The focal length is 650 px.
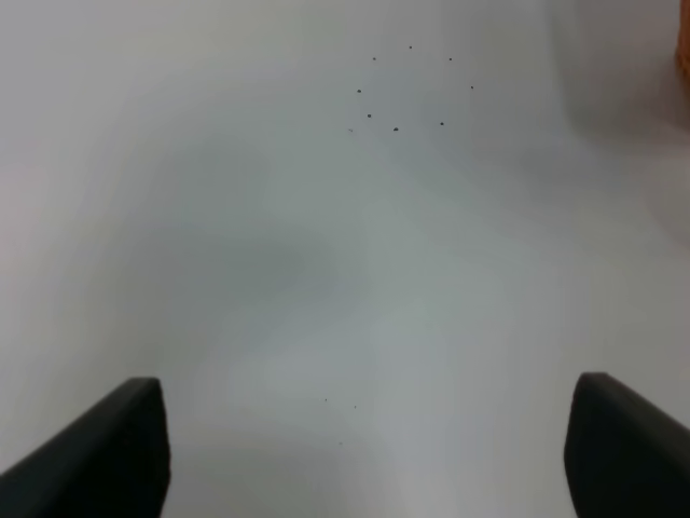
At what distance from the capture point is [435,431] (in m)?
0.361

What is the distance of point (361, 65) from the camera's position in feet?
1.681

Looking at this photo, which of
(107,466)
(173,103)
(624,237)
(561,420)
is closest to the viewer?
(107,466)

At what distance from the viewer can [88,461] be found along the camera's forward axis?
9.2 centimetres

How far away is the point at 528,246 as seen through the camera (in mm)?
420

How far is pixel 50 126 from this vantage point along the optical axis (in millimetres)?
494

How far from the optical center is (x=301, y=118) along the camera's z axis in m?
0.486

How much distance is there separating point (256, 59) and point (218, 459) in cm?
31.3

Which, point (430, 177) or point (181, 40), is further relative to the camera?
point (181, 40)

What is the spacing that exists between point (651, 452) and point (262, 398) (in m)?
0.302

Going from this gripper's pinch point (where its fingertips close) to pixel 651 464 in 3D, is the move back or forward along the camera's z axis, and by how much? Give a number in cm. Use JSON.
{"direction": "back", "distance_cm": 3.0}

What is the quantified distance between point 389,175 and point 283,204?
0.252ft

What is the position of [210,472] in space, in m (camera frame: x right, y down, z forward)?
(-0.076, 0.113, 0.356)

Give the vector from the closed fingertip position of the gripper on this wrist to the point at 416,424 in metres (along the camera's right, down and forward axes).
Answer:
(0.033, 0.060, 0.240)

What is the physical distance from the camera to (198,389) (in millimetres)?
381

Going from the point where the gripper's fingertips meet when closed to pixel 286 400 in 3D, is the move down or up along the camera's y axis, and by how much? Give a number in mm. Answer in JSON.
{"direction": "down", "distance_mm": 49}

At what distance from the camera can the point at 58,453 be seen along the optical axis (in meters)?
0.093

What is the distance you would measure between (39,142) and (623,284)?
0.417 metres

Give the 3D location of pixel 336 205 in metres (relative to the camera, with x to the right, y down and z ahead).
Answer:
(-0.010, -0.039, 0.443)

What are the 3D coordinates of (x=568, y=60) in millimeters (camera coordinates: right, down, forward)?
(165, -153, 501)

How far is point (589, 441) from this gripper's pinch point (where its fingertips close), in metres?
0.039

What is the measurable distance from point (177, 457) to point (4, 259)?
0.616ft

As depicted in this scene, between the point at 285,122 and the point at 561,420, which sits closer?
the point at 561,420

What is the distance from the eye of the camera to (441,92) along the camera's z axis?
493mm

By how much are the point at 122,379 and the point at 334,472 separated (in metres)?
0.137

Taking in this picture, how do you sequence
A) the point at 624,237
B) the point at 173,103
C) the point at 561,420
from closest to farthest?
the point at 561,420 → the point at 624,237 → the point at 173,103

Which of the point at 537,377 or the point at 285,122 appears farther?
the point at 285,122
